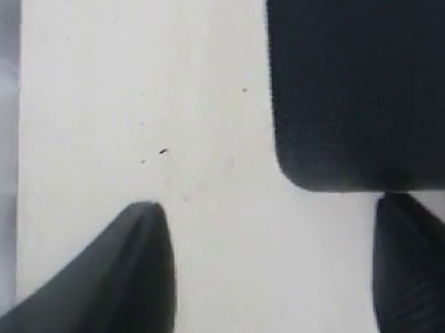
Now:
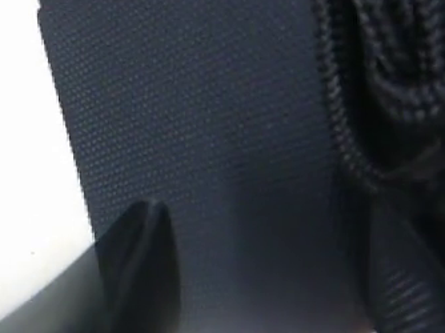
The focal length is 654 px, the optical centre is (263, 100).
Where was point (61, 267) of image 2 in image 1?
[172, 142]
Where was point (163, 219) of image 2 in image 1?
on the gripper
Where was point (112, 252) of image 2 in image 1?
on the gripper
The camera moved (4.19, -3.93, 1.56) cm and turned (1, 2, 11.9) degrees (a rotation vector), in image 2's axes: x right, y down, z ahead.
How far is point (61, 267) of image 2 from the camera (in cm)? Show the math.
Same point in image 1: (172, 142)
Lens distortion: small
Without the rotation = (172, 142) rotated by (-1, -2, -11.9) degrees = (161, 174)
Shift in x = 161 - 61 = 100 px
Pixels from centre = 161 - 263 = -102 px
Depth = (focal length * move right - pixels from centre * move ahead) / shift = (654 * 4.19 - (-102) * 1.56) / 100 = (2740.26 - (-159.12)) / 100 = 2899.38 / 100 = 29.0 cm
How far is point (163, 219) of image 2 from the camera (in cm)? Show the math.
Same point in image 1: it moves with the camera, so can't triangulate
Depth ~ 11.3 cm
